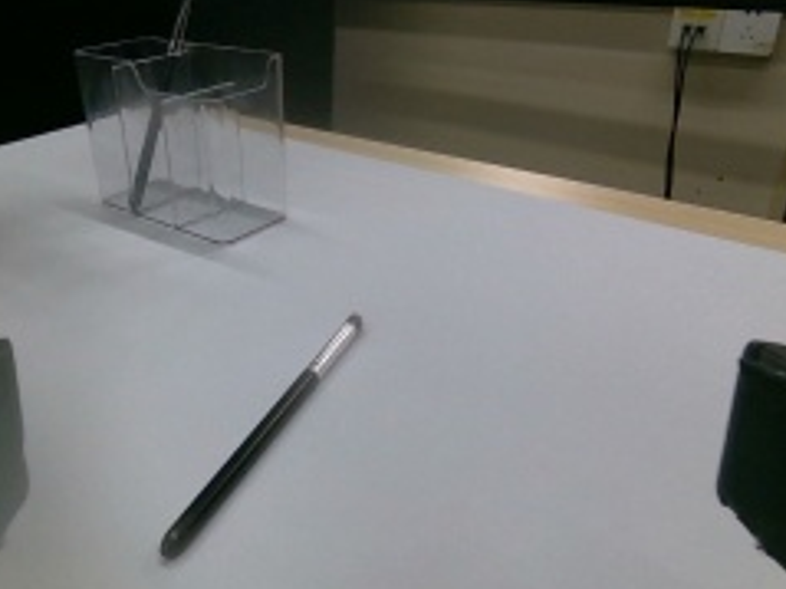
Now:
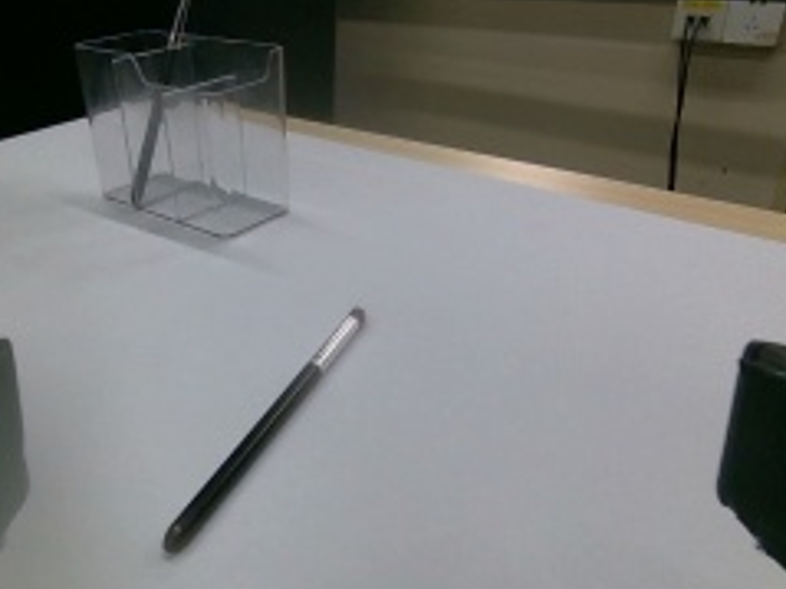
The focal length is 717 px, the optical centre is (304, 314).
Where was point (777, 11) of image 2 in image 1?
[773, 21]
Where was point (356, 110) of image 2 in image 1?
[354, 117]
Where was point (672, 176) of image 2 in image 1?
[668, 184]
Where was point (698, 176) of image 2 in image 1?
[695, 184]
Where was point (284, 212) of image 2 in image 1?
[282, 218]
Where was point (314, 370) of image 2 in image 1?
[311, 376]
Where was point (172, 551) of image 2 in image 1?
[169, 556]
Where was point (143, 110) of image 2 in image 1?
[142, 116]
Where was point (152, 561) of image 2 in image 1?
[149, 566]
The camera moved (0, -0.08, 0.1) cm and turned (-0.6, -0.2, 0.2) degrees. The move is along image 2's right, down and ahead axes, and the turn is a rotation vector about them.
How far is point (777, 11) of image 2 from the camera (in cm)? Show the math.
In image 1: (773, 21)
Lens distortion: small
With the camera's turn undone = (773, 21) rotated by (0.6, 0.2, -0.2) degrees = (778, 10)
Disparity in x = 778 - 777 = 1 px, too small to triangulate
Estimated depth: about 120.6 cm
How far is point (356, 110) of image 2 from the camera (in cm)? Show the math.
In image 1: (354, 117)
Lens distortion: small
With the camera's turn undone = (354, 117) rotated by (0.6, 0.2, -0.2) degrees = (356, 109)
Disparity in y = 109 - 110 = -1 px, too small to triangulate
Estimated depth: about 185.1 cm
